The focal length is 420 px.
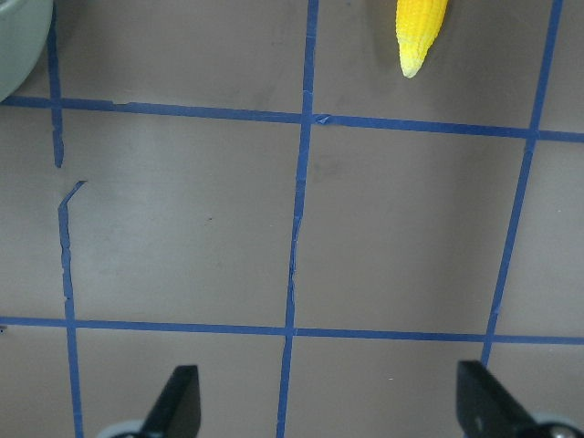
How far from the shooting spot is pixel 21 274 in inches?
17.89

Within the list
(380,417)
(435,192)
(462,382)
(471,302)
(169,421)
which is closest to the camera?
(169,421)

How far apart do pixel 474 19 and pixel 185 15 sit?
0.28 meters

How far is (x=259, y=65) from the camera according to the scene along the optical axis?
41.0cm

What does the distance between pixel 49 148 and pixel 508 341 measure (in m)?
0.55

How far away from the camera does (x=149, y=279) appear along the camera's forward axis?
1.519 feet

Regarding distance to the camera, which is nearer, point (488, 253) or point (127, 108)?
point (127, 108)

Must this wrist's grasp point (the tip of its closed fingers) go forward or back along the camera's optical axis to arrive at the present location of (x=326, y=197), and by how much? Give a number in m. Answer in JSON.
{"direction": "forward", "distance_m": 0.288}

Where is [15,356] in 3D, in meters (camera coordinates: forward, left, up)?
(0.480, 0.317, -0.155)

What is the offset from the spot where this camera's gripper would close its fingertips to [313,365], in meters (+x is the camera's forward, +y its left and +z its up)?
(0.341, -0.012, -0.114)

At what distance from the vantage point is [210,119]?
16.57 inches

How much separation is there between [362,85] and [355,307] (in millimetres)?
242

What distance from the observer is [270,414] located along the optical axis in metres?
0.52

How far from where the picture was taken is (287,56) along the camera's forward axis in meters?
0.41

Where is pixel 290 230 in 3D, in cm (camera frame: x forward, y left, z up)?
(45.6, 0.3, -1.1)

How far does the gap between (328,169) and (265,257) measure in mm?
118

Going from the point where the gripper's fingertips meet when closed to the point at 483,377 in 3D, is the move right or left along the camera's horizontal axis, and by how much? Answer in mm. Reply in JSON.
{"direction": "right", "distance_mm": 47}

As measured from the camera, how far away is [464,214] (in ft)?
1.51

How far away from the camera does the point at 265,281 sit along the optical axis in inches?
18.52

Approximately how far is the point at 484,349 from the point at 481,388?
16.96 inches

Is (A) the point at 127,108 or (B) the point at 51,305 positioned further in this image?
(B) the point at 51,305

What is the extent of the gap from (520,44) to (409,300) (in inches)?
11.39

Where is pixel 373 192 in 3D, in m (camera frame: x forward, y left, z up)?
(0.449, -0.085, 0.030)

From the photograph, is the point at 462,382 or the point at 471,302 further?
the point at 471,302

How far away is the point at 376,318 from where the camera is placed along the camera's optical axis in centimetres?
48.9

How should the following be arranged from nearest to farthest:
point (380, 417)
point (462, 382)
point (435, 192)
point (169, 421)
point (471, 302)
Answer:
point (169, 421) → point (462, 382) → point (435, 192) → point (471, 302) → point (380, 417)

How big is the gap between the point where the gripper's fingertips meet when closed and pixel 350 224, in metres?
0.31
